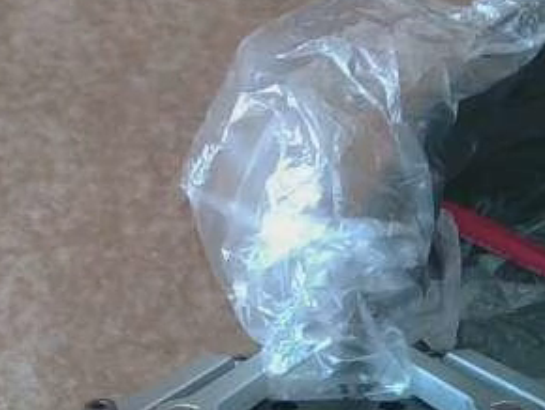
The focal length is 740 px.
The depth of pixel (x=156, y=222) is 44.4 cm.
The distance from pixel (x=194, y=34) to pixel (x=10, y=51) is 11.5 cm.
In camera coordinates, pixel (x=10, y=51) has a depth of 45.5 cm.
